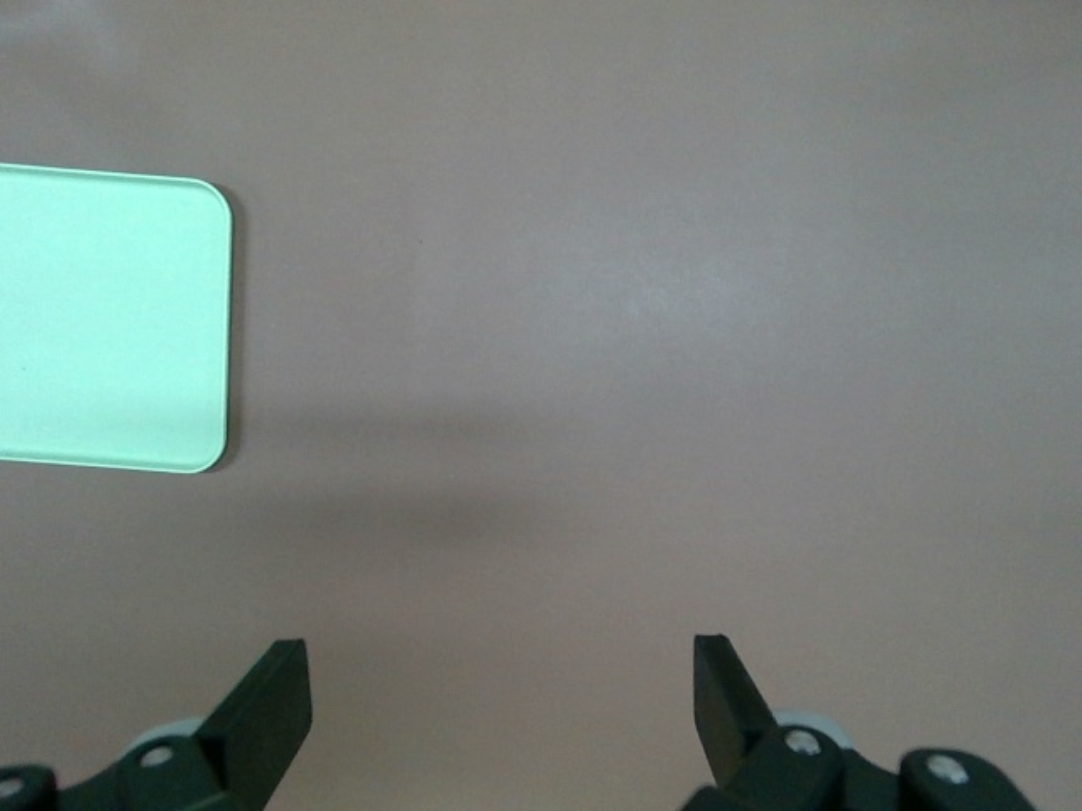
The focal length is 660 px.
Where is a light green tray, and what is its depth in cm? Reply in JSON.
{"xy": [114, 261], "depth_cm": 58.7}
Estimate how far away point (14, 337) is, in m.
0.593
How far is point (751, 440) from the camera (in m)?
0.606
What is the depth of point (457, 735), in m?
0.640
